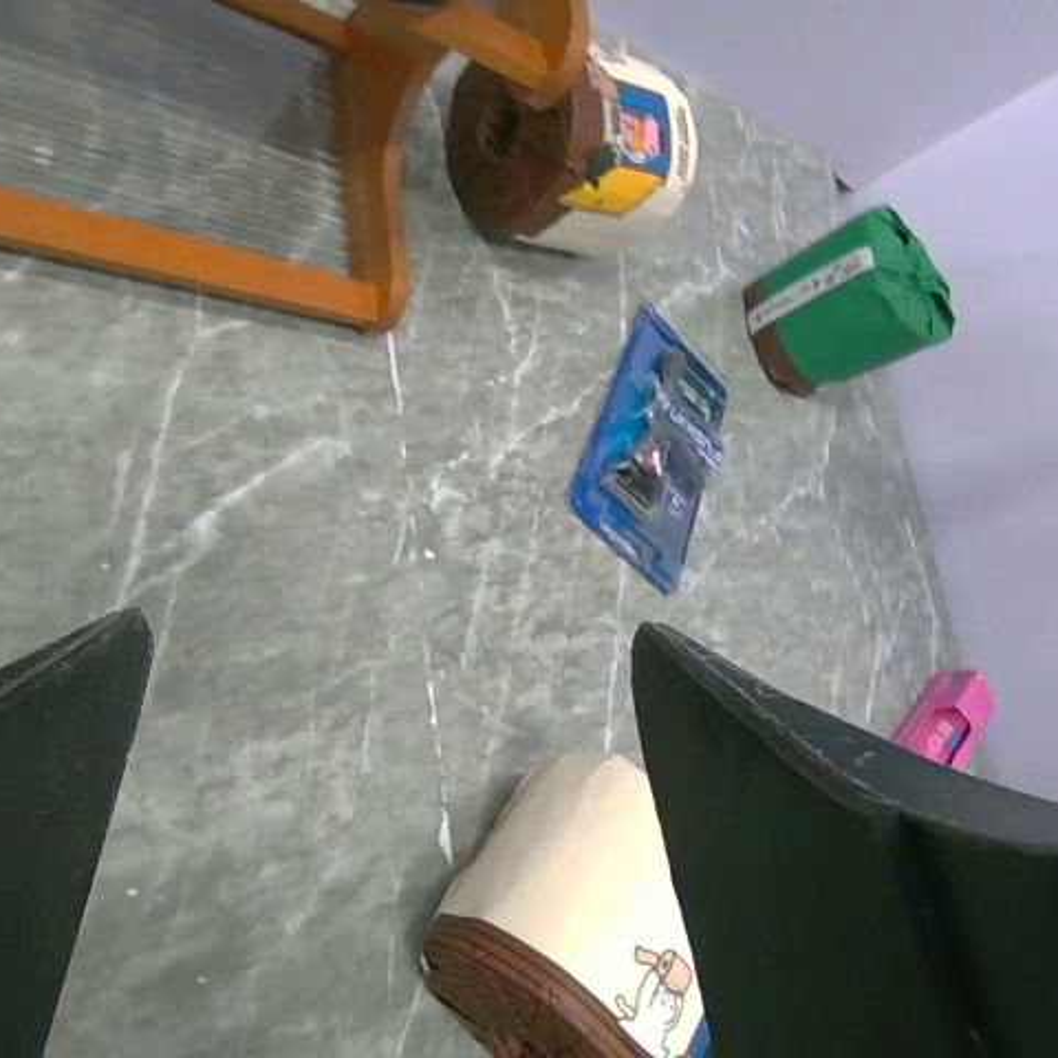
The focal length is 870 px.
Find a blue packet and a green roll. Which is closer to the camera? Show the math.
Blue packet: at (651, 457), depth ≈ 55.2 cm
Green roll: at (860, 298), depth ≈ 62.6 cm
Compare the depths: 55.2 < 62.6
Closer: blue packet
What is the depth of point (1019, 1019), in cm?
5.7
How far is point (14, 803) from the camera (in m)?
0.103
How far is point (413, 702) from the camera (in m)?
0.418
